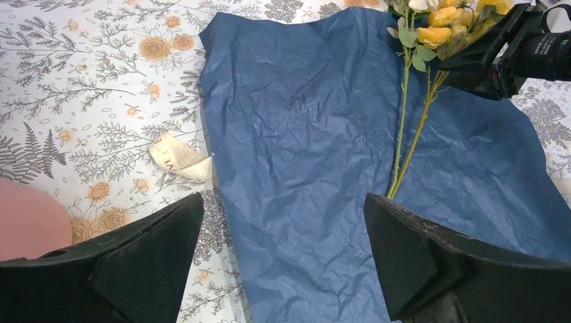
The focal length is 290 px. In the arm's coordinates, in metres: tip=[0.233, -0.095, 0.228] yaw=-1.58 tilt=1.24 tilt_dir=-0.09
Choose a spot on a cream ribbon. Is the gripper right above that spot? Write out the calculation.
Cream ribbon: pixel (176, 158)
Going straight down, the gripper lands at: (244, 240)
Offset right in the picture ≈ -0.089 m
Offset up in the picture ≈ 0.098 m
Picture right, in the arm's axes = (cos(yaw), sin(yaw)) = (cos(-1.58), sin(-1.58)) = (-0.009, -1.000)
Picture up, in the arm's axes = (-sin(yaw), cos(yaw)) = (1.000, -0.009)
Move = offset right × picture right + offset up × picture up = -0.089 × (-0.009, -1.000) + 0.098 × (1.000, -0.009) = (0.099, 0.088) m
Target = tip + move = (0.233, -0.095) + (0.099, 0.088) = (0.332, -0.007) m
Distance to move = √(0.099² + 0.088²) = 0.132 m
Lined up (within 0.02 m)? 0.132 ≥ 0.02, so no
